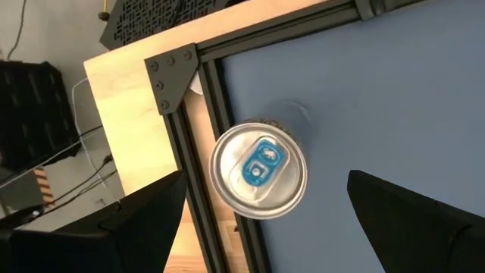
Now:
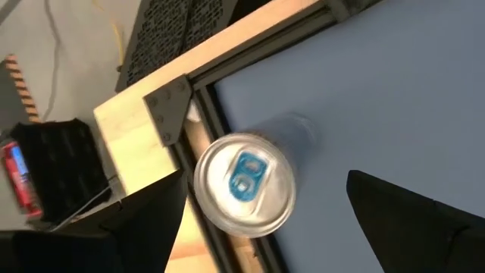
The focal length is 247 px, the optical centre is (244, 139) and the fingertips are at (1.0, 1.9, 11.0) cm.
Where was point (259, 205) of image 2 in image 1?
[269, 190]
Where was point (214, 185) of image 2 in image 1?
[227, 168]
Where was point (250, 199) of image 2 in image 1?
[262, 185]
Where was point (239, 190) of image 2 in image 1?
[251, 175]
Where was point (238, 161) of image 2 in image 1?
[255, 148]
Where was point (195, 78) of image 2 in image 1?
[204, 49]
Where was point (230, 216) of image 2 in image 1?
[240, 198]
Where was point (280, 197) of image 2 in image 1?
[291, 185]
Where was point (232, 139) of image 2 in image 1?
[251, 127]
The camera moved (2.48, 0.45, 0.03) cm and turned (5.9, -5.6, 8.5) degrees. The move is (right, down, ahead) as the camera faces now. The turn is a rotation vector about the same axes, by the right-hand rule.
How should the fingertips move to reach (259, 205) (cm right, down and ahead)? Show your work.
Match in image 1: (269, 190)
Lens distortion: small
Without the rotation = (269, 190) rotated by (-5.9, 5.6, -8.5) degrees = (304, 212)
Disparity in x = 304 − 259 = 45 px
Pixels from centre = 304 − 244 = 60 px
Depth = (focal length × move right − pixels from centre × move ahead) / disparity = (247 × 2.48 − 60 × 0.03) / 45 = (612.56 − 1.8) / 45 = 610.76 / 45 = 13.6 cm
Right of the camera = (x − centre x) × depth / focal length = (259 − 244) × 13.6 / 247 = 0.8 cm
Down from the camera = (y − centre y) × depth / focal length = (205 − 139) × 13.6 / 247 = 3.6 cm
From the fingertips = (right, down, depth) − fingertips = (0.8, 3.6, 13.6) − (1.0, 1.9, 11.0) = (-0.2, 1.7, 2.6) cm
Is that point where the fingertips would close? no
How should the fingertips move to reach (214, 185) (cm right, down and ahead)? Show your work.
Match in image 1: (227, 168)
Lens distortion: small
Without the rotation = (227, 168) rotated by (-5.9, 5.6, -8.5) degrees = (257, 195)
Disparity in x = 257 − 214 = 43 px
Pixels from centre = 257 − 244 = 13 px
Depth = (focal length × move right − pixels from centre × move ahead) / disparity = (247 × 2.48 − 13 × 0.03) / 43 = (612.56 − 0.39) / 43 = 612.17 / 43 = 14.2 cm
Right of the camera = (x − centre x) × depth / focal length = (214 − 244) × 14.2 / 247 = -1.7 cm
Down from the camera = (y − centre y) × depth / focal length = (185 − 139) × 14.2 / 247 = 2.6 cm
From the fingertips = (right, down, depth) − fingertips = (-1.7, 2.6, 14.2) − (1.0, 1.9, 11.0) = (-2.7, 0.7, 3.2) cm
Is that point where the fingertips would close? no
